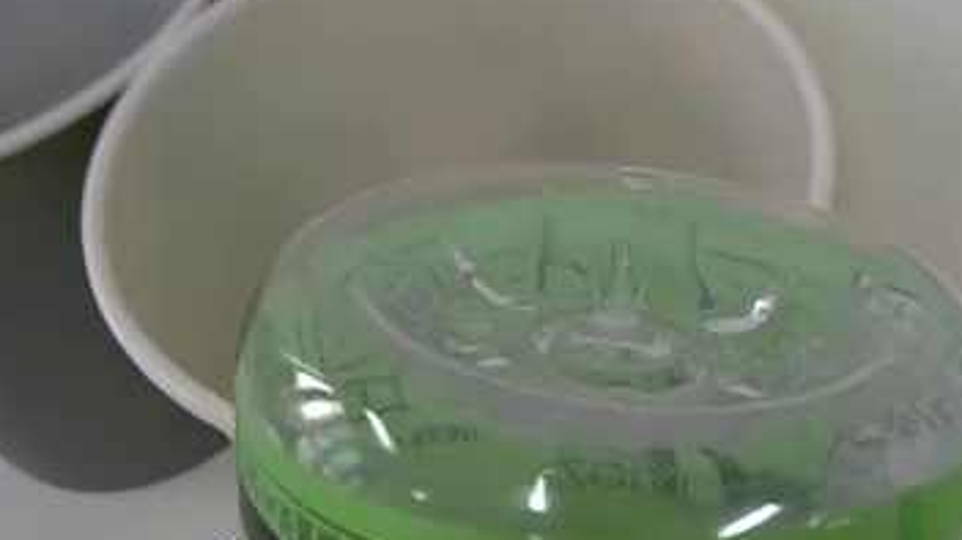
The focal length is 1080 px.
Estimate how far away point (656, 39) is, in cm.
36.5
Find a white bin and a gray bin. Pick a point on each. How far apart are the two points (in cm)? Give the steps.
White bin: at (450, 72), depth ≈ 39.8 cm
Gray bin: at (56, 72), depth ≈ 49.1 cm
Gap in the image plane ≈ 19.2 cm
Depth gap = 49.1 - 39.8 = 9.3 cm
Distance = sqrt(gap in the image plane^2 + depth gap^2) = sqrt(19.2^2 + 9.3^2) = 21.3 cm
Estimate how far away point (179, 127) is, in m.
0.33
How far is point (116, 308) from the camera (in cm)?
26.7
